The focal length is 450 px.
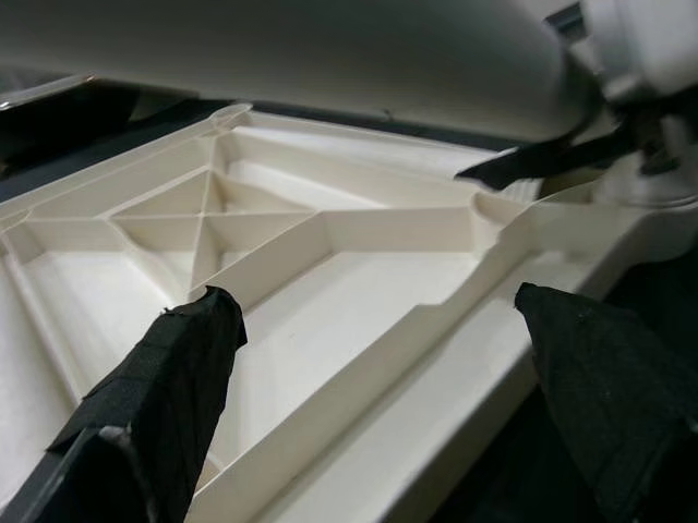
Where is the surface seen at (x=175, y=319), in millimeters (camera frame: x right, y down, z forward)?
(-33, 11, 82)

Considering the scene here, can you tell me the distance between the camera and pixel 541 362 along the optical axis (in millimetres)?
92

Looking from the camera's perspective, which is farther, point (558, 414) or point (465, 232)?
point (465, 232)

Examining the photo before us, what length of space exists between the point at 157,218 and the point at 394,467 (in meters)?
0.249

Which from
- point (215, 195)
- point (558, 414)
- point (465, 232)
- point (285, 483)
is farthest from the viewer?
point (215, 195)

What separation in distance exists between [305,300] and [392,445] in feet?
0.352

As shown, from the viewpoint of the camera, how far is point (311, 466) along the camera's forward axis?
6.38 inches

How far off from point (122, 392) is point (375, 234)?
21.2 cm

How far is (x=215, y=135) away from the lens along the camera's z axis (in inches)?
18.74

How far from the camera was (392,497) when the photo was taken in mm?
145

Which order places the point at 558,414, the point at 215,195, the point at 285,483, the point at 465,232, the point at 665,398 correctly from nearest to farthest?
the point at 665,398
the point at 558,414
the point at 285,483
the point at 465,232
the point at 215,195

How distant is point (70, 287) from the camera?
31.4 centimetres

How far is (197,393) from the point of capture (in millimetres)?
79

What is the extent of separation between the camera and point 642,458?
0.063 m

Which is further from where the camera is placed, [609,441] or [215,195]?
[215,195]

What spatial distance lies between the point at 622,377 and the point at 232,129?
1.556ft

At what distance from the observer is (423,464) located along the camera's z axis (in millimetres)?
152

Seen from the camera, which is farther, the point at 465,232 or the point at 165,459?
the point at 465,232

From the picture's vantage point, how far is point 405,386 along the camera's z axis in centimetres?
18.3

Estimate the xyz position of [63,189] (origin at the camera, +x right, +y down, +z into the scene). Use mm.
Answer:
(-275, -65, 420)

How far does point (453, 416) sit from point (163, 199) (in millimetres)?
297

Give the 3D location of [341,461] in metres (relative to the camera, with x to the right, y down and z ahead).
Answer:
(-0.005, 0.074, 0.161)
